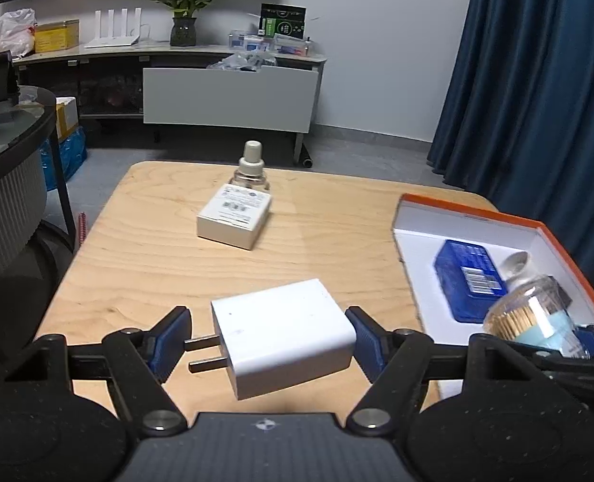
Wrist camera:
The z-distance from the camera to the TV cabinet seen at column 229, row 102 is 1.14 m.
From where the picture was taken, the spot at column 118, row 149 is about 1.34 m away.
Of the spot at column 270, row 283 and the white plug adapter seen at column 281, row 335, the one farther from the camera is the spot at column 270, row 283.
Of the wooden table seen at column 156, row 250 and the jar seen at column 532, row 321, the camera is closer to the jar.
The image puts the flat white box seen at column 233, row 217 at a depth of 0.35 m.
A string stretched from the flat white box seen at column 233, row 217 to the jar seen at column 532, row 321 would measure 0.28 m.
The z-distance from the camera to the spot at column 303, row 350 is 0.13 m.
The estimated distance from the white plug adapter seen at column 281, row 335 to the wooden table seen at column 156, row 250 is 0.24 m.
